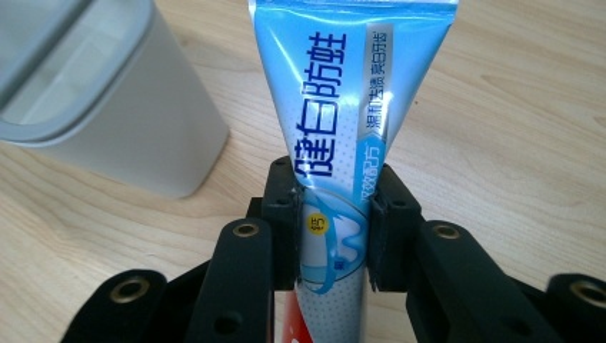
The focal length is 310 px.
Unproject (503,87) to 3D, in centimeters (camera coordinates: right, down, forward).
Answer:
(14.2, -5.9, 21.7)

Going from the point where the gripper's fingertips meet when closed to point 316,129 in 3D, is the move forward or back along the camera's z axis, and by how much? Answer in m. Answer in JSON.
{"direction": "back", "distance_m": 0.030}

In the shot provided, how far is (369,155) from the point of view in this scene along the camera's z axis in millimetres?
83

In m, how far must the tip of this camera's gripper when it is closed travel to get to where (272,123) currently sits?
0.122

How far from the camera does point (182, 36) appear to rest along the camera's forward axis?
0.251m

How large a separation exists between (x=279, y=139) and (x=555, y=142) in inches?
7.23

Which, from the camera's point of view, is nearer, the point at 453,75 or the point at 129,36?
the point at 129,36

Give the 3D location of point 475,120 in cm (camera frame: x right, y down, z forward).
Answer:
(11.8, -3.5, 21.2)

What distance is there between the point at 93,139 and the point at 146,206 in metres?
0.109

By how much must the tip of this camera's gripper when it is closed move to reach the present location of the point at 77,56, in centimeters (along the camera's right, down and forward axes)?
(-9.6, -5.1, 0.8)

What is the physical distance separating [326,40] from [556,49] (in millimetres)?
234

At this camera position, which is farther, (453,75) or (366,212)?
(453,75)

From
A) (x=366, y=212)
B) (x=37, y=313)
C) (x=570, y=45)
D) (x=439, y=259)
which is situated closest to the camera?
(x=439, y=259)

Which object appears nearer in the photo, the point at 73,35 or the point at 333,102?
the point at 333,102

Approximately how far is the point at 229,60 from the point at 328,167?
19.0 centimetres

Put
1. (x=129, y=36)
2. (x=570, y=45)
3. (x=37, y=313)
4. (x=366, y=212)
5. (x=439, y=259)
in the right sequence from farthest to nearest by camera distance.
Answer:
(x=570, y=45) > (x=37, y=313) > (x=129, y=36) > (x=366, y=212) > (x=439, y=259)

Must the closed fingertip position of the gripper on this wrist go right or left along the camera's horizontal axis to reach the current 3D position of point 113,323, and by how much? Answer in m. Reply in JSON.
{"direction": "left", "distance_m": 0.040}

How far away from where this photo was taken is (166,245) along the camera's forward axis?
0.672 ft

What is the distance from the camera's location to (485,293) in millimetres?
54

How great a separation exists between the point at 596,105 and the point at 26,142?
1.022 ft

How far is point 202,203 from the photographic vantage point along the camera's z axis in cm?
21.1

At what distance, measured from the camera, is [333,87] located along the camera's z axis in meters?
0.081

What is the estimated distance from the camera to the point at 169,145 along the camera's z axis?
0.158 m

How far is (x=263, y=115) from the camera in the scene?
0.740 ft

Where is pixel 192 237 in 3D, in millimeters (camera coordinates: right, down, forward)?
(-73, 44, 205)

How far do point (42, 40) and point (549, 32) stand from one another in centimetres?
30.5

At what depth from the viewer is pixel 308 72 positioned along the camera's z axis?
0.266ft
